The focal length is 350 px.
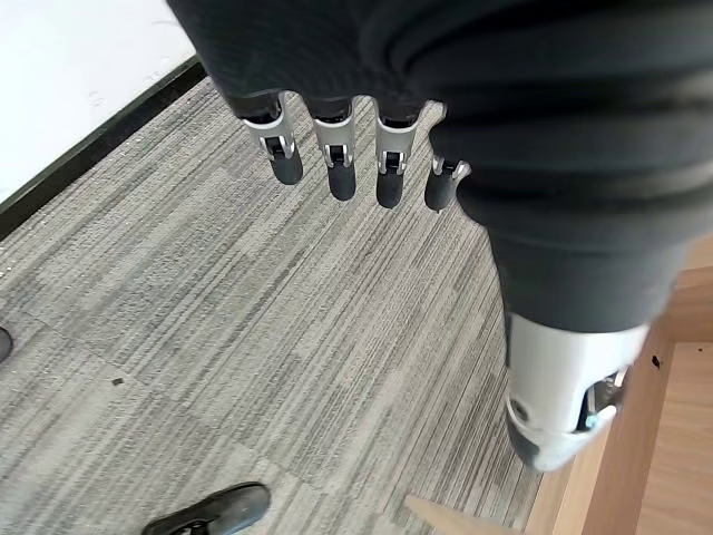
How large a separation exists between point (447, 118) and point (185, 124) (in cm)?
68.1

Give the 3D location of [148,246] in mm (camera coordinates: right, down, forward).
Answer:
(-342, -63, 558)

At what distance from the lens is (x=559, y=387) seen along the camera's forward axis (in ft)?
0.24

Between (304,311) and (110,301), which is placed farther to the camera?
(304,311)

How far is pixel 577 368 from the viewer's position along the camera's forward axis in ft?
0.23

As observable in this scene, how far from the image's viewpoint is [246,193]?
637mm

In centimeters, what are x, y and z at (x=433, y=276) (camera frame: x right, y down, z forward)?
(16.0, -2.2, 80.1)

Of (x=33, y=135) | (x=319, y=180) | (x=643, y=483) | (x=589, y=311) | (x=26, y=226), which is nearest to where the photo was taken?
(x=589, y=311)

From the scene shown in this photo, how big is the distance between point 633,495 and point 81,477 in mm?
1195

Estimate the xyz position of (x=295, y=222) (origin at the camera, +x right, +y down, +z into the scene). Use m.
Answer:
(-0.131, -0.123, 0.670)

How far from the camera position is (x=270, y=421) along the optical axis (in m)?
0.60

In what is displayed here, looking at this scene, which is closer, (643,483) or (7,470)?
(7,470)

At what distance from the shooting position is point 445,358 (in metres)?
0.78

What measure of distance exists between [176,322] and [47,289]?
0.561ft

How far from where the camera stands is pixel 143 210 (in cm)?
56.2

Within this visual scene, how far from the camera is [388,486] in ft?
2.23

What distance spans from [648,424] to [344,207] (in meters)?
1.03

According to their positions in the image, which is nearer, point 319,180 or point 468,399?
point 319,180

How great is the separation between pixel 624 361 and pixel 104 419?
63.3 centimetres

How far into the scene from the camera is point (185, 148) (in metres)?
0.60

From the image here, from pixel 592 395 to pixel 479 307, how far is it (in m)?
0.81

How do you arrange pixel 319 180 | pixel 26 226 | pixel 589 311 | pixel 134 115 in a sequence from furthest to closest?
pixel 319 180
pixel 134 115
pixel 26 226
pixel 589 311

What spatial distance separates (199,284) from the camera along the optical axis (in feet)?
1.91
